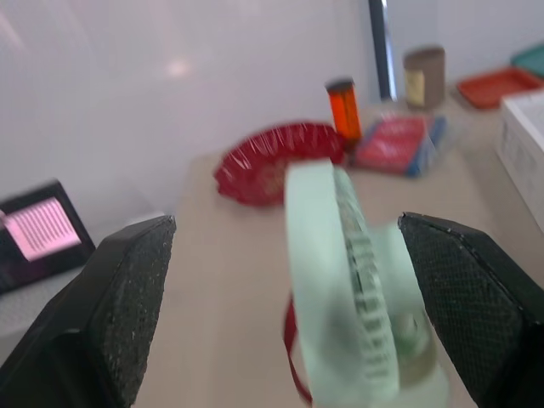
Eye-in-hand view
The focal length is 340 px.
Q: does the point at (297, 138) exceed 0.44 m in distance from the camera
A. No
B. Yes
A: B
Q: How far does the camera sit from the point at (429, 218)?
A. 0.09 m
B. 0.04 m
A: A
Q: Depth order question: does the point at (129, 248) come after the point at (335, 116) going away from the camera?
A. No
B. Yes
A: A
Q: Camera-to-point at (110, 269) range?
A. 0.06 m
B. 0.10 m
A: A
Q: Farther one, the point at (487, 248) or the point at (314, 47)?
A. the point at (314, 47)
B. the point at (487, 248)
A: A
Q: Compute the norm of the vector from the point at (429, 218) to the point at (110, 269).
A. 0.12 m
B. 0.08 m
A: B
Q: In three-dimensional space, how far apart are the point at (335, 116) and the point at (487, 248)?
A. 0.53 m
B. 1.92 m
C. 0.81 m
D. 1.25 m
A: A
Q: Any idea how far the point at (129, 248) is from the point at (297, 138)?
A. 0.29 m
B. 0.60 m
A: B
